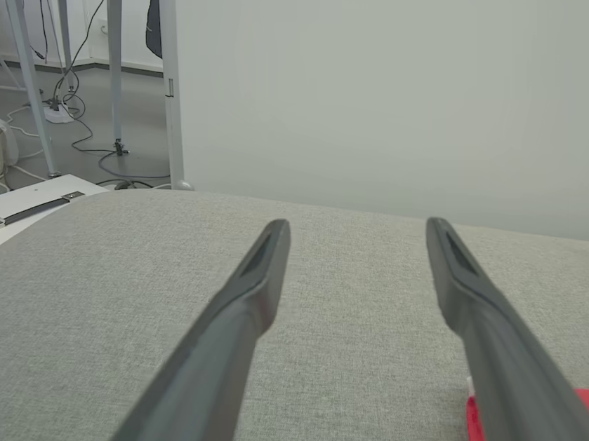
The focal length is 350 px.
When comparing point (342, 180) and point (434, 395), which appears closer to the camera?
point (434, 395)

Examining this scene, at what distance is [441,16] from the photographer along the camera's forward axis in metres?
0.496

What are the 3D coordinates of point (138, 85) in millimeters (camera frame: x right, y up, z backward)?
(-1037, 913, -2415)

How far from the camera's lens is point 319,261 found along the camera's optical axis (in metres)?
0.343

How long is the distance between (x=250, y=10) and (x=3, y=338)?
0.525 meters

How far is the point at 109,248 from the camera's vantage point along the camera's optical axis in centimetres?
34.9

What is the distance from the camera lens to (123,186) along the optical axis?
1.065 metres

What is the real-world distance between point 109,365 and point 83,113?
186.3 centimetres

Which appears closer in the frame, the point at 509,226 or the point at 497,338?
the point at 497,338

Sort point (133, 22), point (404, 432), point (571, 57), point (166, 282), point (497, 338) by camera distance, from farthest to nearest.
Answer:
point (133, 22)
point (571, 57)
point (166, 282)
point (404, 432)
point (497, 338)

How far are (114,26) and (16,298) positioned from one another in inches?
48.74

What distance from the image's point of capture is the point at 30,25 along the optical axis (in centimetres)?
198.5

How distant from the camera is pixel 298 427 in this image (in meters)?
0.209

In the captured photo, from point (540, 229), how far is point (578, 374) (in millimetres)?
499

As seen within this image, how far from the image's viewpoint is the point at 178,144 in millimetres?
697

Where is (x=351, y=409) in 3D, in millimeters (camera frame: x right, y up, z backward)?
(36, -120, -218)

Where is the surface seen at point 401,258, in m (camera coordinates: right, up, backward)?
(0.114, -0.040, -0.358)

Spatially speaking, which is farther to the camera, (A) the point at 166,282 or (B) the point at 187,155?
(B) the point at 187,155

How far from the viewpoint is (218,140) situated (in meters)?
0.677

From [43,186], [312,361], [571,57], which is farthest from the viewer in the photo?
[43,186]

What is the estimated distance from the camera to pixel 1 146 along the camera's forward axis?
114.2 centimetres

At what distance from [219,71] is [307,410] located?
562 mm

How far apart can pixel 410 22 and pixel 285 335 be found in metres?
0.506
